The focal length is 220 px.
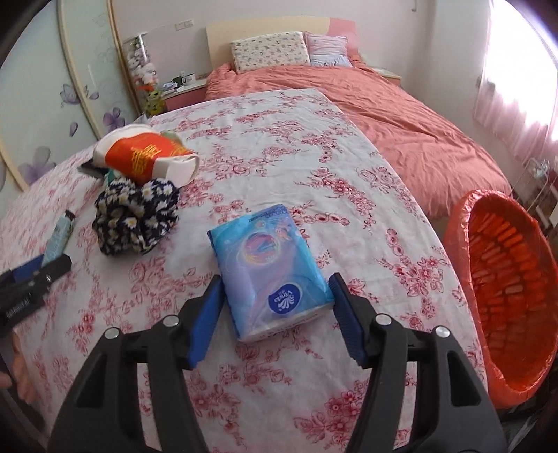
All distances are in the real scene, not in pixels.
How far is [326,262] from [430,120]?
126.9cm

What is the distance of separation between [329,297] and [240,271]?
1.87 inches

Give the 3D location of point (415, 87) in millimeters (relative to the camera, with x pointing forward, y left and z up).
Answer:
(2025, -1901, 1946)

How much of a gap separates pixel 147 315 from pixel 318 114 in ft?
0.998

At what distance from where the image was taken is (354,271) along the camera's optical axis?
0.129 metres

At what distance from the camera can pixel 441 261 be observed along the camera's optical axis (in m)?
0.127

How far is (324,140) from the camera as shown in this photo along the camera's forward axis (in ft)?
0.734

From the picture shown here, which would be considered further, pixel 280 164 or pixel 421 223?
pixel 280 164

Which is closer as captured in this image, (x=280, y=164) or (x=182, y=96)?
(x=280, y=164)

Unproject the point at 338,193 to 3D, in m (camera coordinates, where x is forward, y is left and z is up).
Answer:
(0.172, -0.050, 0.028)

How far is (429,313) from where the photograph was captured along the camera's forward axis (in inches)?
4.17

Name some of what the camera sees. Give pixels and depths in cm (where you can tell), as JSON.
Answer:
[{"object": "salmon cover", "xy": [401, 108], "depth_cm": 92.9}, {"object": "cloth-covered table", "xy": [279, 115], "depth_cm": 27.1}, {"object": "orange-lined bin", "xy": [506, 296]}, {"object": "blue tissue pack", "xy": [270, 268], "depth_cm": 10.9}]

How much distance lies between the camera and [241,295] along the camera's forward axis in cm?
10.2

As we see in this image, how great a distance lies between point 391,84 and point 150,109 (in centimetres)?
222.1

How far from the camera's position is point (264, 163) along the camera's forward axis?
202 mm

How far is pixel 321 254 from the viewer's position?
139mm

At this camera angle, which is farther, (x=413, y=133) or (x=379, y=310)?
(x=413, y=133)

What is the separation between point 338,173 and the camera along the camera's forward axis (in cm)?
18.7
